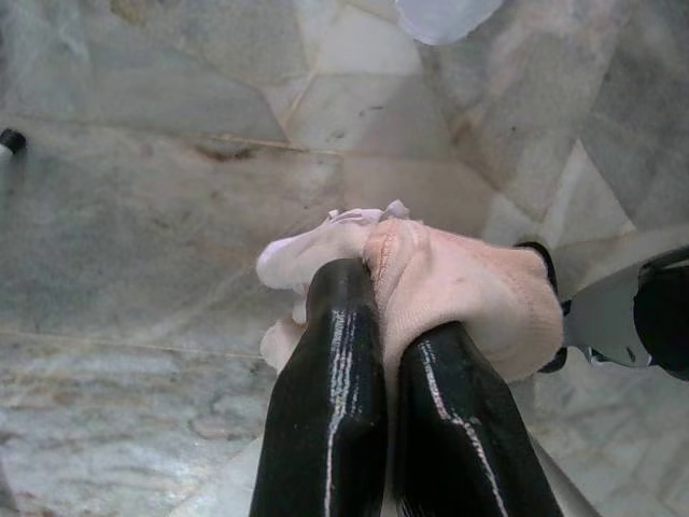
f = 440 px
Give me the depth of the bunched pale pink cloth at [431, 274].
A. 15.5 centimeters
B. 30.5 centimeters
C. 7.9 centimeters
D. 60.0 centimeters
C
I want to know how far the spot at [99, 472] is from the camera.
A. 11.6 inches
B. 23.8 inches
B
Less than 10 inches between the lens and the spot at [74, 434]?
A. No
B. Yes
A
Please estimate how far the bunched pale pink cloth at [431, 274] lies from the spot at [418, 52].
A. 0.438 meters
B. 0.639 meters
B
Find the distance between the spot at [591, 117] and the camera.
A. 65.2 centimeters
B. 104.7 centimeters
A
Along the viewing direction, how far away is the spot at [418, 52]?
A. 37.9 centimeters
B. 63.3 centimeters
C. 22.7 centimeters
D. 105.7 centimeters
B
